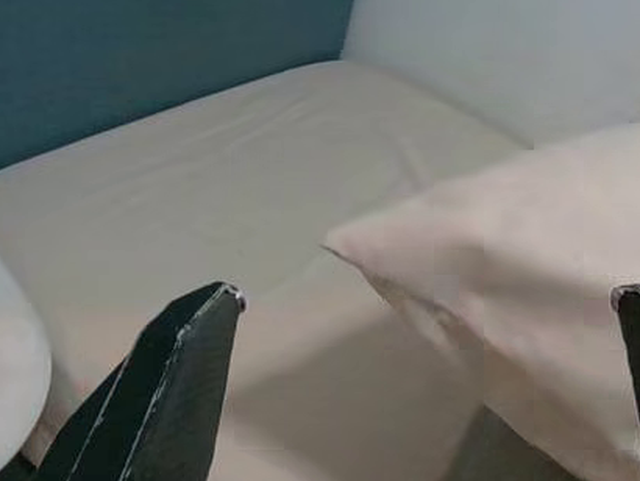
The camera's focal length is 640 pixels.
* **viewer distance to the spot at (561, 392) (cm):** 25.3
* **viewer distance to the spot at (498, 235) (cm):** 31.8
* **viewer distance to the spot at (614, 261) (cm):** 26.0
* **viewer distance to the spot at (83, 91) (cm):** 87.4
